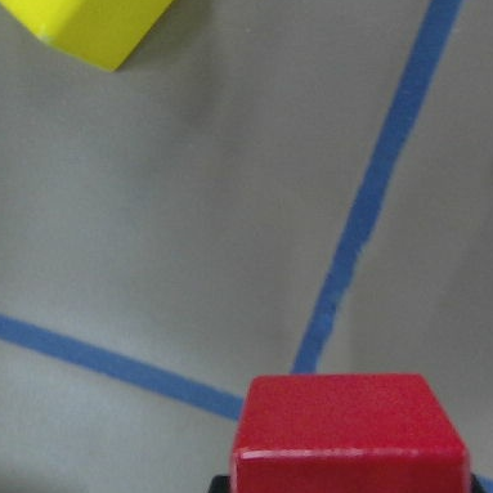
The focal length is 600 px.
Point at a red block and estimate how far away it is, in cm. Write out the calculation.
Pixel: (349, 479)
Opposite edges: (231, 487), (470, 487)
Size in pixels = 470 − 231 = 239 px
True size ≈ 5.1 cm
Distance = focal length × true size ÷ size in pixels = 600 × 5.1 ÷ 239 = 12.8 cm
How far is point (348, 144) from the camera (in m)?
0.222
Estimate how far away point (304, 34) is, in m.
0.216
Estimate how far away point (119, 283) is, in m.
0.238
